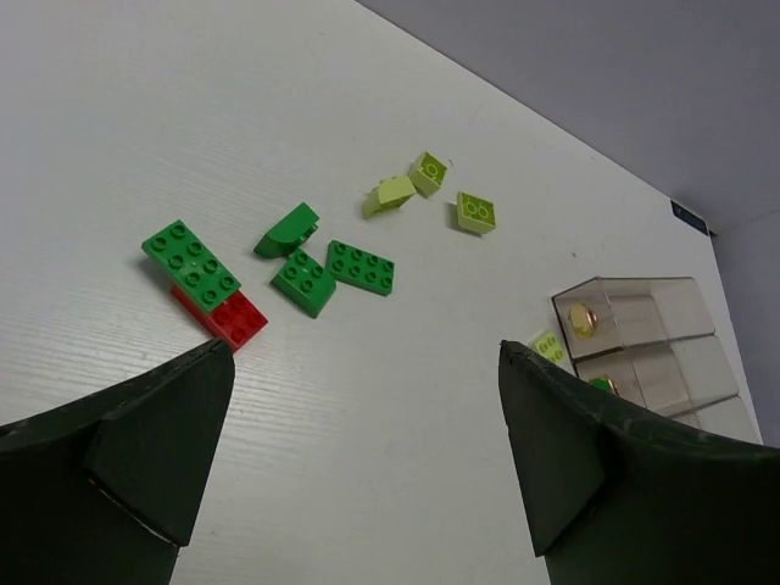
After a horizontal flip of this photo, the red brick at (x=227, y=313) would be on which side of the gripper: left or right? Right
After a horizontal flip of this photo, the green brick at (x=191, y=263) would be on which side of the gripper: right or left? Right
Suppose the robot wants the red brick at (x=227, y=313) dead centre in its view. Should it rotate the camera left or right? Left
